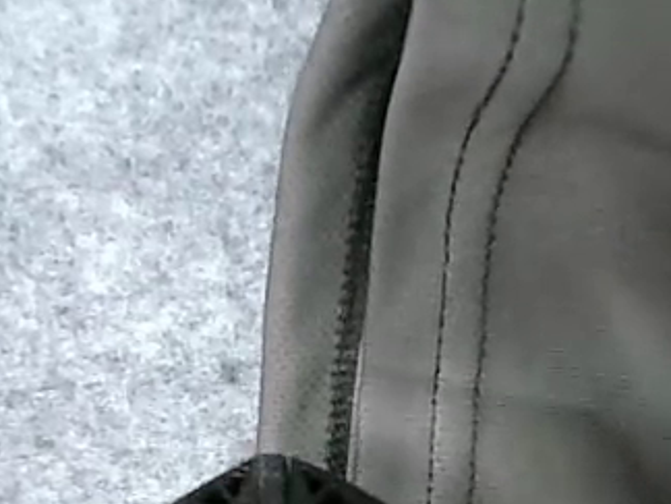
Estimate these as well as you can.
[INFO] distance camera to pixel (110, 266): 144 mm
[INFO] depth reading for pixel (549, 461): 148 mm
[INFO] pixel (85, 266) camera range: 144 mm
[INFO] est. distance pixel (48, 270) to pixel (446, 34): 69 mm
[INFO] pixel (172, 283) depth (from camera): 145 mm
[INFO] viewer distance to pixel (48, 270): 144 mm
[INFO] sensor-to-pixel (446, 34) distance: 124 mm
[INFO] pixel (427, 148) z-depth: 132 mm
